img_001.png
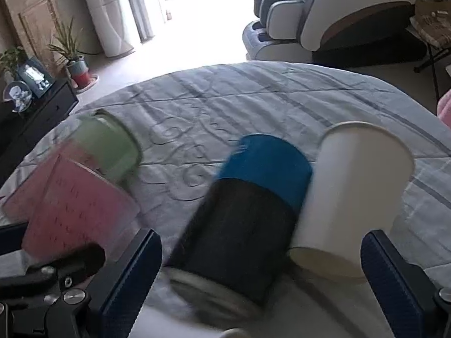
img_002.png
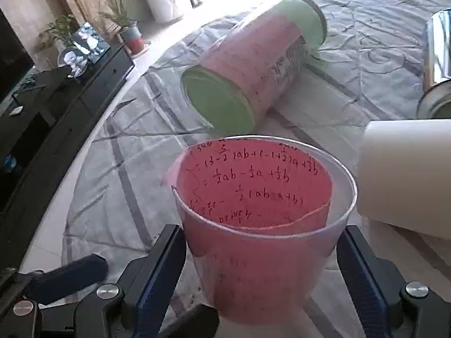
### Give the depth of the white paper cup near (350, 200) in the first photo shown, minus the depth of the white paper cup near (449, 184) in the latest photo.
5.5 cm.

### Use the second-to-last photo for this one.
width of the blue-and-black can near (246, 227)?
6.0 cm.

